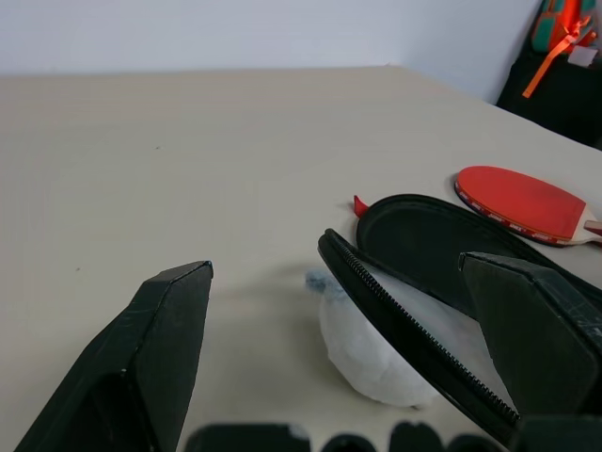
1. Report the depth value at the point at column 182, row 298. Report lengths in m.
0.081
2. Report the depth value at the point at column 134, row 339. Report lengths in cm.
6.3
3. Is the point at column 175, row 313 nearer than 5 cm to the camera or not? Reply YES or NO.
NO
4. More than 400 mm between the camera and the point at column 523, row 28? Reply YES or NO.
YES
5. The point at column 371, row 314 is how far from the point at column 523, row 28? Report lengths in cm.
121.2
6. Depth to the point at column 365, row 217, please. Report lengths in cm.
31.8
